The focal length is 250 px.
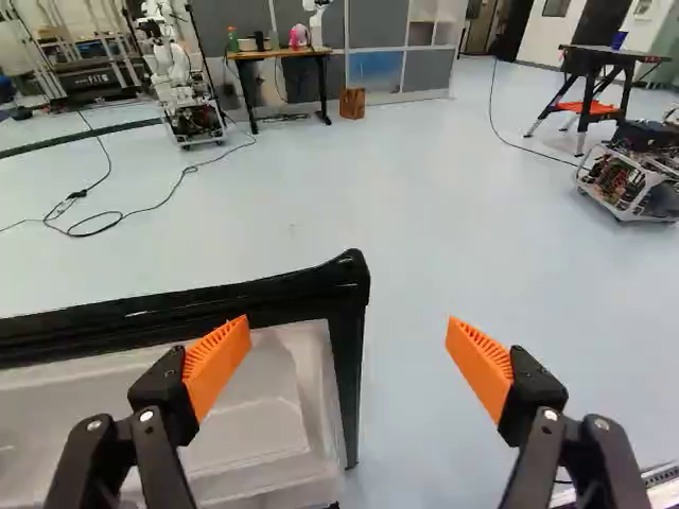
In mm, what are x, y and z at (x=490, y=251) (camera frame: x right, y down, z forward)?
(801, -80, 1430)

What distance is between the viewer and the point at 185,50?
222.0 centimetres

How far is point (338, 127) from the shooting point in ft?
9.702

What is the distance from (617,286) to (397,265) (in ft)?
3.643

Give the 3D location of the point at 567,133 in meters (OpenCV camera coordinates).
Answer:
(2.518, -1.539, 2.859)

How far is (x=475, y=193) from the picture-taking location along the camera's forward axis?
74.23 inches

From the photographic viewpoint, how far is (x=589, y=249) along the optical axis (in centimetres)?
144.2

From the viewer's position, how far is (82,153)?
2.494m

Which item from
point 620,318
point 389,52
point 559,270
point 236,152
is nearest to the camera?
point 620,318

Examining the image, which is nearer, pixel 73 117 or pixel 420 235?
pixel 420 235

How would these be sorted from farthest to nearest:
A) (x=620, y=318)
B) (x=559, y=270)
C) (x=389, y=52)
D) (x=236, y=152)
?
(x=389, y=52)
(x=236, y=152)
(x=559, y=270)
(x=620, y=318)

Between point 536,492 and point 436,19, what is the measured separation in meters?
4.662

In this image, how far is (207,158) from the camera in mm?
2366

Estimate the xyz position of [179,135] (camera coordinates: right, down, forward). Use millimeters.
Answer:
(-1659, -1282, 2448)

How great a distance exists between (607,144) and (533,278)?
1228 millimetres

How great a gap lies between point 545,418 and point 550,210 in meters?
2.137

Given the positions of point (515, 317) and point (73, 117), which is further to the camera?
point (73, 117)

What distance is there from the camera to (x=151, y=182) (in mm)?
2033

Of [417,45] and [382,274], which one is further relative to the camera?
[417,45]

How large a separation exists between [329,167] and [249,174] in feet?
2.222

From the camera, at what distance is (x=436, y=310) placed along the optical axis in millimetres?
1141

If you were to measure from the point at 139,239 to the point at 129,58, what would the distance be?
4307 millimetres

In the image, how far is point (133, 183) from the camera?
201.9 cm
